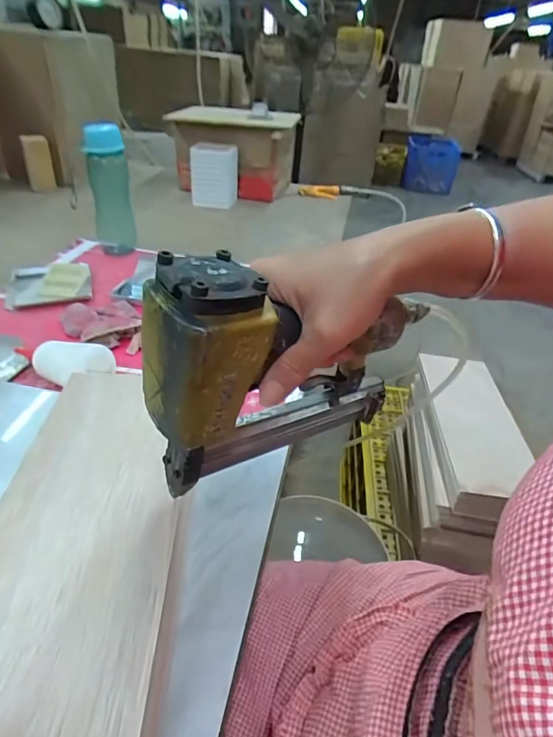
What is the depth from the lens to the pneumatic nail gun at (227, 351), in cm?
31.3
